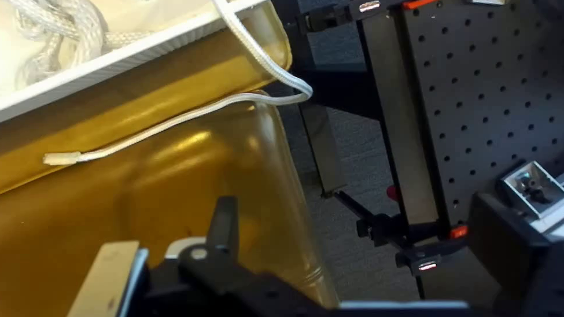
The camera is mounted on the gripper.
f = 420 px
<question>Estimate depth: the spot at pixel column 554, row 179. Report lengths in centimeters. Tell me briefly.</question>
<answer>48.9 centimeters, roughly.</answer>
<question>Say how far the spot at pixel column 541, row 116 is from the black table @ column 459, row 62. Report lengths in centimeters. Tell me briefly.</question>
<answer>Somewhere around 12.2 centimeters.</answer>
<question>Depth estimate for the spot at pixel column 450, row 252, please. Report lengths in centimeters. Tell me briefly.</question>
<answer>Around 45.3 centimeters.</answer>
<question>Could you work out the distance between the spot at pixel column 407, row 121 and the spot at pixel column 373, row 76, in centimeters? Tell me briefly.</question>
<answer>Looks like 6.2 centimeters.</answer>
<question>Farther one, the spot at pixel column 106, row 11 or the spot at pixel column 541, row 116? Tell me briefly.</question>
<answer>I'd go with the spot at pixel column 541, row 116.</answer>
